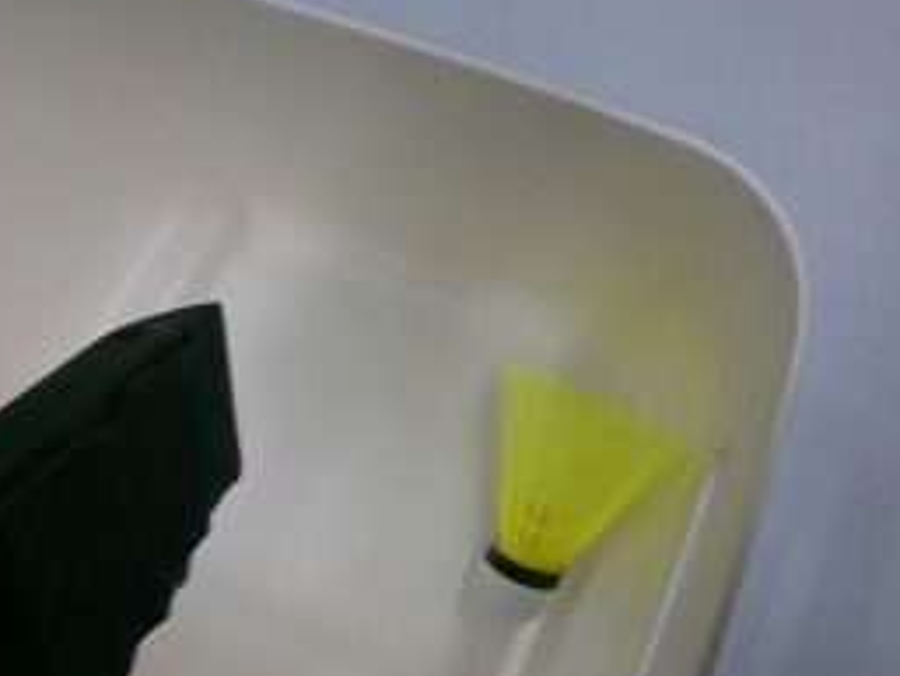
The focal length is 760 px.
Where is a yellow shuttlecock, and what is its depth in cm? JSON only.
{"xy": [586, 457], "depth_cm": 27.1}
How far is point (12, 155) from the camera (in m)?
0.261
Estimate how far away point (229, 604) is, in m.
0.278
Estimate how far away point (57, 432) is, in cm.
6.5
